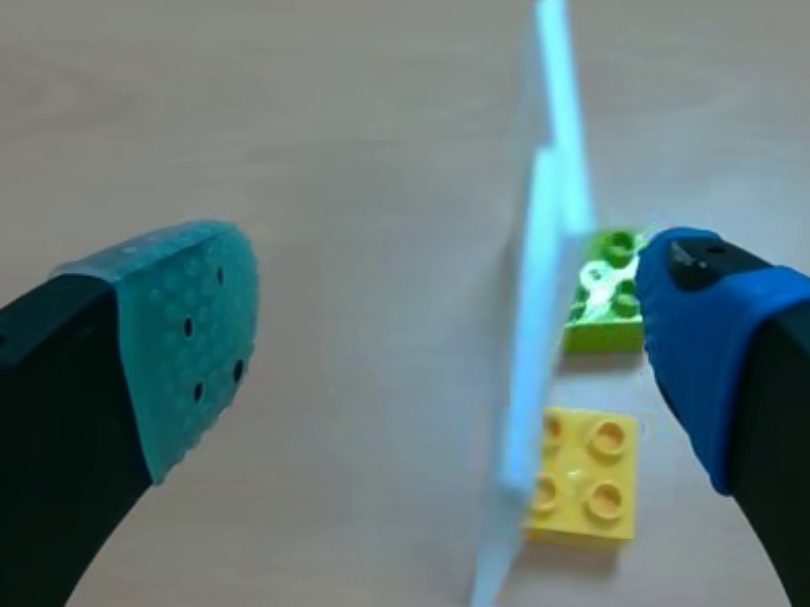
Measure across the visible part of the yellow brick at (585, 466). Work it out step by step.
Physical size ≈ 3.2 cm
Edge pixels: (580, 537), (589, 411)
Size in pixels = √((589 − 580)² + (537 − 411)²) = 126 px
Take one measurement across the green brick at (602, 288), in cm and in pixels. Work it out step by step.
Physical size ≈ 3.7 cm
Edge pixels: (601, 353), (604, 231)
Size in pixels = √((604 − 601)² + (353 − 231)²) = 122 px
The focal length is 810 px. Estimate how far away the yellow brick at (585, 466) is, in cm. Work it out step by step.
Distance from the camera = focal length × physical size / size in pixels = 810 × 3.2 / 126 = 20.6 cm
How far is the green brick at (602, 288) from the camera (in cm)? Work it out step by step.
Distance from the camera = focal length × physical size / size in pixels = 810 × 3.7 / 122 = 24.6 cm
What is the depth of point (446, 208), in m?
0.275
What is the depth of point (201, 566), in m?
0.214
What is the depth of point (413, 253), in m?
0.265
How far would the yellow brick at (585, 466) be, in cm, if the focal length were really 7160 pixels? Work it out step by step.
Distance from the camera = focal length × physical size / size in pixels = 7160 × 3.2 / 126 = 181.8 cm
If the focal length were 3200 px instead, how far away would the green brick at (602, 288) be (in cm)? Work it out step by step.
Distance from the camera = focal length × physical size / size in pixels = 3200 × 3.7 / 122 = 97.0 cm
